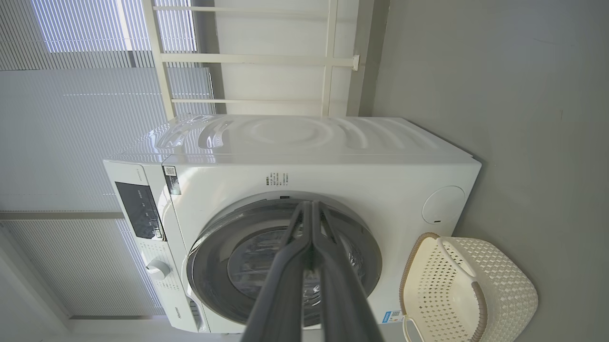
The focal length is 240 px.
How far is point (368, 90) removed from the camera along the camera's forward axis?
0.98m

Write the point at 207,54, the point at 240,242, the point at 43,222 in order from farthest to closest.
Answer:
the point at 43,222, the point at 207,54, the point at 240,242

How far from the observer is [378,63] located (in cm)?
95.8

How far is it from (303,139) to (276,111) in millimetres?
586

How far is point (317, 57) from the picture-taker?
3.257 ft

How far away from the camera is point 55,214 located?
1251 mm

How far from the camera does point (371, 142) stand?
1.801 feet

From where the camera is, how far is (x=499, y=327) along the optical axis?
0.35 metres

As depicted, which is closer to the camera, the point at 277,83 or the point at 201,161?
the point at 201,161

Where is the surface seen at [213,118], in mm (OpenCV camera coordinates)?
(-262, -147, 679)

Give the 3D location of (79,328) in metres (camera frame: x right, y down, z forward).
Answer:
(-1.610, 1.141, 1.569)

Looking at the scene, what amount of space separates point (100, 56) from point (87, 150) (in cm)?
46.2

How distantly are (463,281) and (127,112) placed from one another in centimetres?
141.5

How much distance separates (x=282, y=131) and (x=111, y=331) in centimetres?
207.7

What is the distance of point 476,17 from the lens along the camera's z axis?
0.51 metres

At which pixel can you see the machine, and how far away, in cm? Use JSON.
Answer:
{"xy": [333, 166], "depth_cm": 45.3}

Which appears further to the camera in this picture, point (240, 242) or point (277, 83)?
point (277, 83)

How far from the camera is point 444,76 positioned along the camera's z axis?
0.64 m
